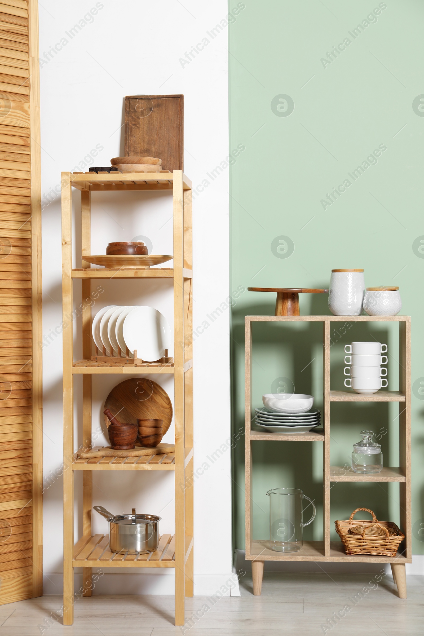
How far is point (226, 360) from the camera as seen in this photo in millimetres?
2340

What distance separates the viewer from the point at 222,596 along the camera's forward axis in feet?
7.51

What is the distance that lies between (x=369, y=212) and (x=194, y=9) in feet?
3.79

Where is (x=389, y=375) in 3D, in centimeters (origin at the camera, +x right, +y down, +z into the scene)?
(80, 26, 250)

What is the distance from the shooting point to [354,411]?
99.3 inches

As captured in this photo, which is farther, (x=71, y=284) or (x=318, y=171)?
(x=318, y=171)

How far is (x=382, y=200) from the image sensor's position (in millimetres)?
2521

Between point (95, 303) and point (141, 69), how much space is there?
1.01m

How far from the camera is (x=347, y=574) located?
2.48m

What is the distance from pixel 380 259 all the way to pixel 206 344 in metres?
0.90

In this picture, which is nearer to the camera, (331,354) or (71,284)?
(71,284)

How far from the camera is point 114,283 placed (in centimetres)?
237

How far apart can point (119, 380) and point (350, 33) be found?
187 centimetres

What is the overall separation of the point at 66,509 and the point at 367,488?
1.32 metres

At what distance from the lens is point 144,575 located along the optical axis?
2332 mm

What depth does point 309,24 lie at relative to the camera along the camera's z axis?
251 cm

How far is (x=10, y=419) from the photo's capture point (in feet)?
7.44

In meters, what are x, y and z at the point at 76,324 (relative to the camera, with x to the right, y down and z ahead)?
(-0.58, 0.03, 2.38)

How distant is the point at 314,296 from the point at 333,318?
1.13 feet

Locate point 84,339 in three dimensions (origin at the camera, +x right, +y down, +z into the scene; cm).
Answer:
(-54, 9, 234)
